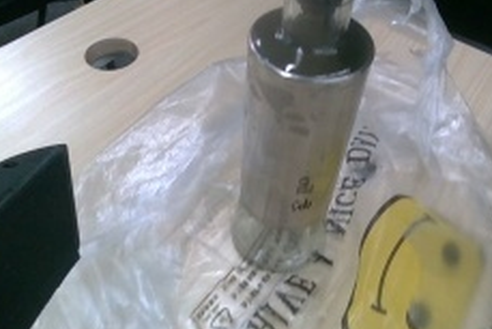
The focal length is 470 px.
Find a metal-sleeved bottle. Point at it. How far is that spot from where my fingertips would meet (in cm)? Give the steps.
Where the fingertips would meet: at (291, 160), depth ~ 11.4 cm
Metal-sleeved bottle: at (310, 44), depth ~ 18.9 cm
Ahead = object depth - fingertip depth = 18.9 - 11.4 = 7.5 cm
Right of the fingertips ~ 1.4 cm
Down from the fingertips ~ -4.2 cm
Straight-line distance = sqrt(ahead**2 + right**2 + down**2) = sqrt(7.5**2 + 1.4**2 + (-4.2)**2) = 8.7 cm
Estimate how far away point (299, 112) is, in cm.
19.9
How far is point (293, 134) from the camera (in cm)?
21.0
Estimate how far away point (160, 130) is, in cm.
29.5
